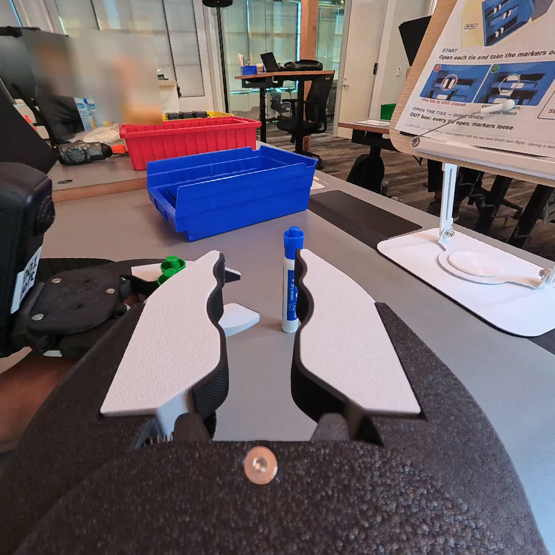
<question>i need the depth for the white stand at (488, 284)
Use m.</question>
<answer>It's roughly 0.376 meters from the lens.</answer>
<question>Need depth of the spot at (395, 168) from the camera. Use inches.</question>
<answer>Somewhere near 146.7 inches.</answer>
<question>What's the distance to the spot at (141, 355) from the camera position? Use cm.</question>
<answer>Approximately 7.3 centimeters.</answer>
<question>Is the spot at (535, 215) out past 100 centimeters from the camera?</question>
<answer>yes</answer>
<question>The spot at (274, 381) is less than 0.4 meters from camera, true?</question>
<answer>yes</answer>
